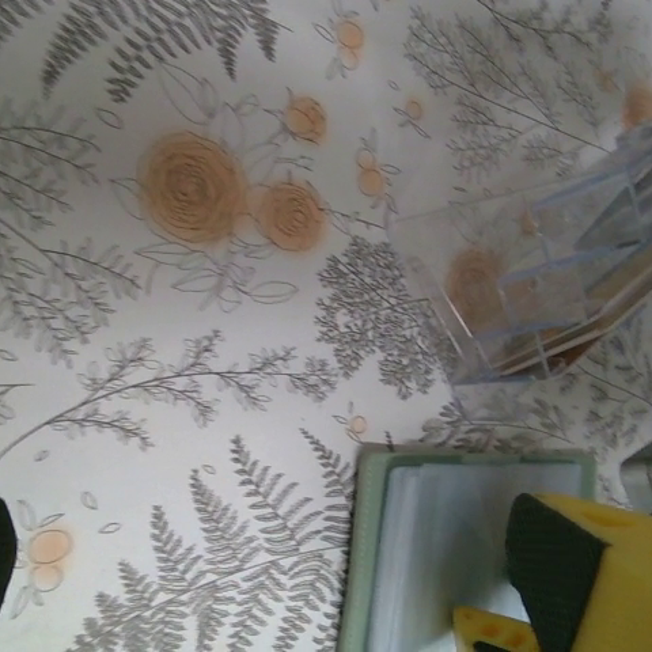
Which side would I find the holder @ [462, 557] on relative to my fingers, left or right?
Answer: Right
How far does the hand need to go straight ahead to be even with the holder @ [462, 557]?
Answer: 9.9 cm
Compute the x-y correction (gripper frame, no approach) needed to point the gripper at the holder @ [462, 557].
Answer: Right: 9.4 cm, down: 12.5 cm
